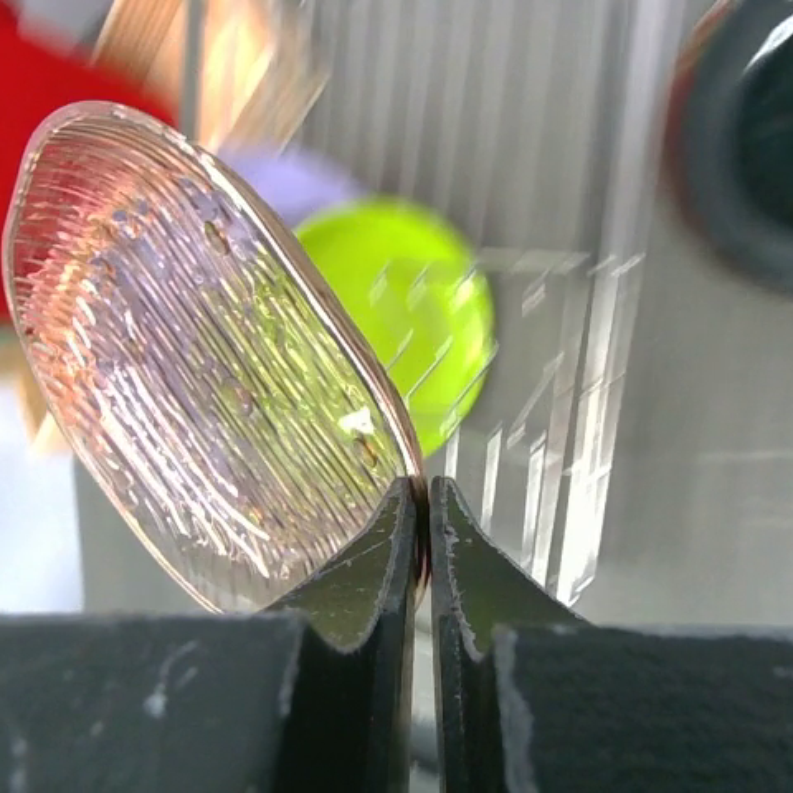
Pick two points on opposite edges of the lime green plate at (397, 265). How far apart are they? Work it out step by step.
Actual size ≈ 13.3 cm
Opposite edges: (361, 203), (475, 399)
Size in the image = √((475 - 361)² + (399 - 203)²) = 227 px
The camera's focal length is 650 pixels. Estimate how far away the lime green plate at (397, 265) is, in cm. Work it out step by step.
Depth = focal length × actual size / size in the image = 650 × 13.3 / 227 = 38.1 cm
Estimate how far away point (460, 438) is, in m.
0.425
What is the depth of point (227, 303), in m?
0.167
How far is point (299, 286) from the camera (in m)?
0.156
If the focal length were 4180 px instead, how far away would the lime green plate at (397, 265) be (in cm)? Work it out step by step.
Depth = focal length × actual size / size in the image = 4180 × 13.3 / 227 = 244.9 cm
